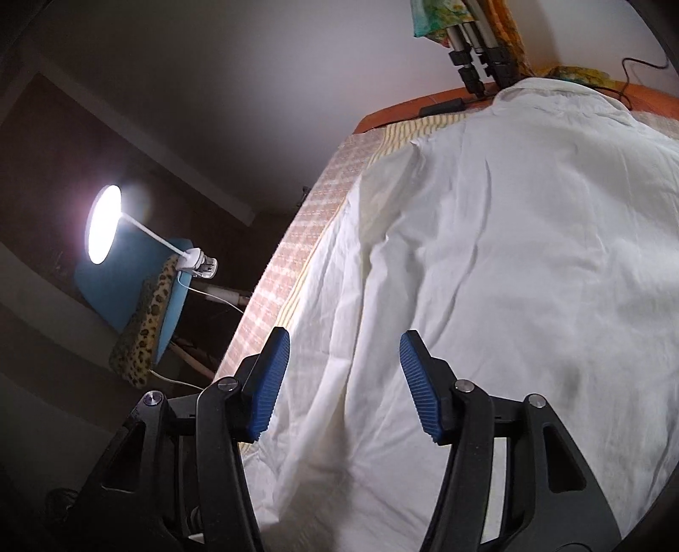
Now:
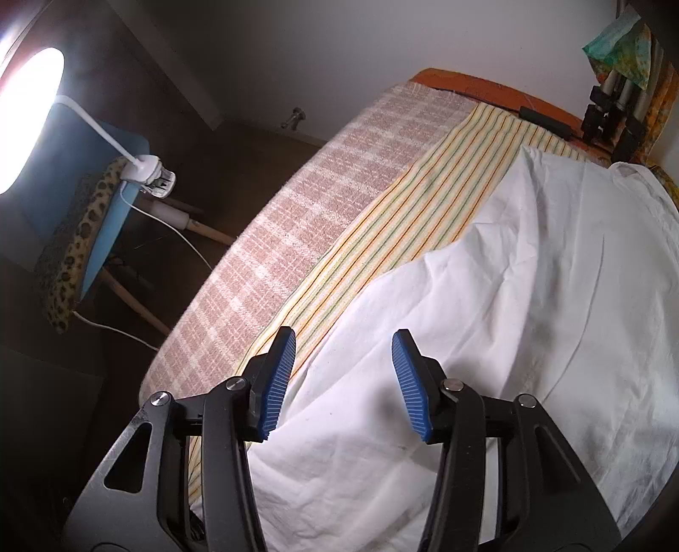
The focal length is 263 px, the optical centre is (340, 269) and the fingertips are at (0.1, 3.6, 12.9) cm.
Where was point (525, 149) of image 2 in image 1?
[412, 142]
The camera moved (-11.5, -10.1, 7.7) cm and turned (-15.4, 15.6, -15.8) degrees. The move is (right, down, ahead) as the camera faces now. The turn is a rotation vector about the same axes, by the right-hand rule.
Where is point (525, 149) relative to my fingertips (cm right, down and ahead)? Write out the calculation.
Same point in image 1: (412, 142)
Lens distortion: too large to triangulate
Depth by eye ~ 20.5 cm
Right of the camera ~ 19.7 cm
Down from the camera ~ -12.8 cm
From the fingertips = (right, down, depth) - fingertips = (19.7, -12.8, 20.5) - (0.1, 3.6, 12.9) = (19.6, -16.4, 7.6) cm
Is that point where the fingertips would close? no
